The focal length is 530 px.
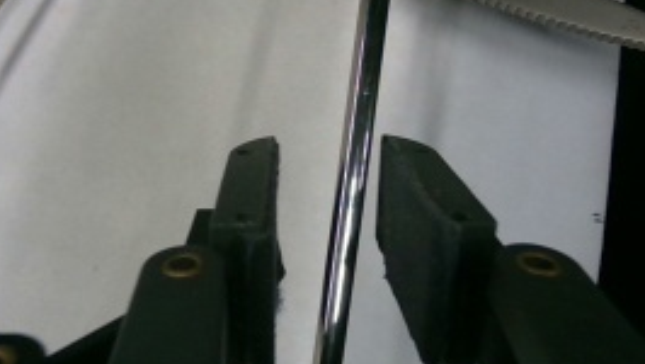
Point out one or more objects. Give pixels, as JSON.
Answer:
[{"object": "rod", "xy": [357, 132]}]

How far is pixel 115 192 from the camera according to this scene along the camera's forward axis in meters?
0.163

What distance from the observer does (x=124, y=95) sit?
170mm

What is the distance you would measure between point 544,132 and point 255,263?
123 millimetres

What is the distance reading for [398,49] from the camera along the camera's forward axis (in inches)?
6.75

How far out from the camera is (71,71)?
0.564ft

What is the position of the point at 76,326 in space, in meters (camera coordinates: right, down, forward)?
(-0.074, 0.043, 0.155)

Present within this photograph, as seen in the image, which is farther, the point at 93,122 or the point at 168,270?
the point at 93,122

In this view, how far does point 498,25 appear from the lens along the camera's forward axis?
173 mm

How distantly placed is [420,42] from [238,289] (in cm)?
12.3

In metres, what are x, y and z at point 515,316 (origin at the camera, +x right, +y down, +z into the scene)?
(0.022, 0.016, 0.064)

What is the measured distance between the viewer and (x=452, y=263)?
2.90 inches

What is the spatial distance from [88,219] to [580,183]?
0.494 ft

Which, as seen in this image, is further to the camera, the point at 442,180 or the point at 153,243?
the point at 153,243

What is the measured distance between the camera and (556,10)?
154 millimetres

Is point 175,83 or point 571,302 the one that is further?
point 175,83

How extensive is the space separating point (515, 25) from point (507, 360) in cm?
13.6

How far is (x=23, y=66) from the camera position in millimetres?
173
